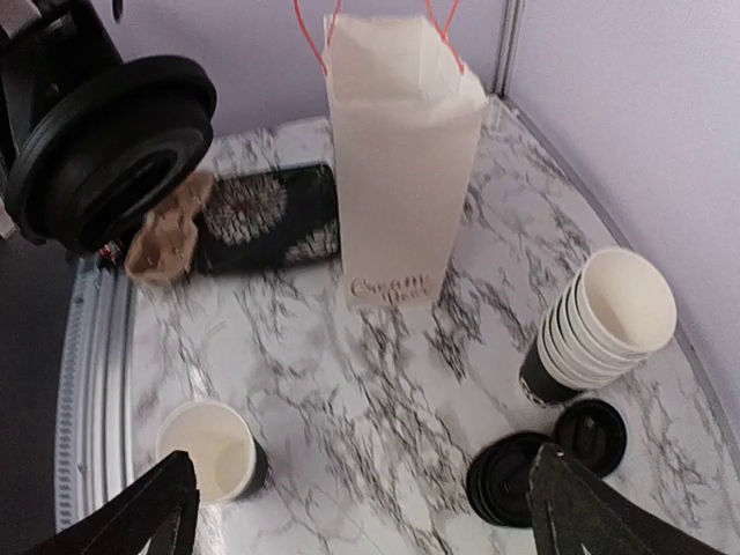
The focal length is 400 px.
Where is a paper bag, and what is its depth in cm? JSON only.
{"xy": [407, 103], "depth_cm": 25.8}
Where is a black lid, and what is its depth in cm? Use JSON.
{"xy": [590, 430], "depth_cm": 36.3}
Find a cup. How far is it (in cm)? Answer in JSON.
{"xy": [626, 303], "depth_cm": 27.6}
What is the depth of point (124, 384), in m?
0.43
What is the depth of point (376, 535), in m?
0.33
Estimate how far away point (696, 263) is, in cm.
40.1
